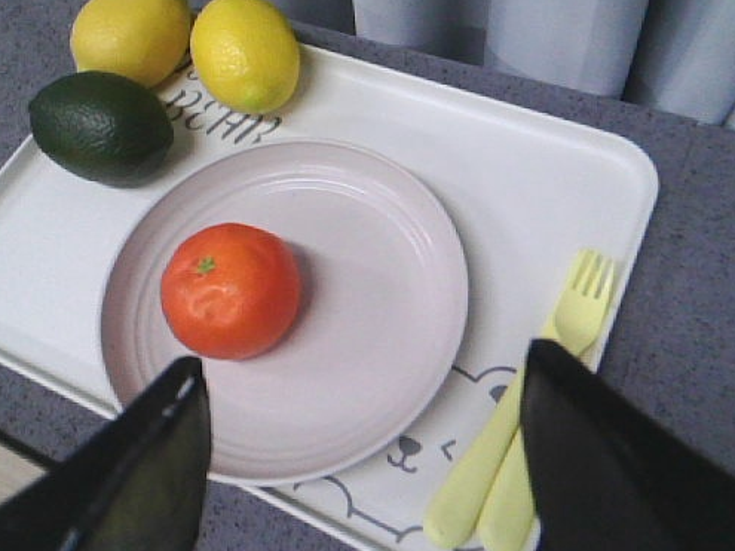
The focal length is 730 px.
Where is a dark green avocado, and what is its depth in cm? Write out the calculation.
Position in the image: (101, 124)
Endpoints: (38, 94), (164, 157)
Size in the image = sqrt((164 - 38)^2 + (157 - 94)^2) = 141 px
Real size ≈ 8.1 cm
Distance from the camera = focal length * real size / size in the image = 730 * 8.1 / 141 = 41.9 cm
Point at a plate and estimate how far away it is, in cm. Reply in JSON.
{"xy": [302, 409], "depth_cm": 37.7}
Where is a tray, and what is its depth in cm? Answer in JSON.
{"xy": [533, 186], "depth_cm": 42.8}
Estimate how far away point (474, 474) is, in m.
0.346
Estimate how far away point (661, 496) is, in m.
0.072
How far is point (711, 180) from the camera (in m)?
0.422
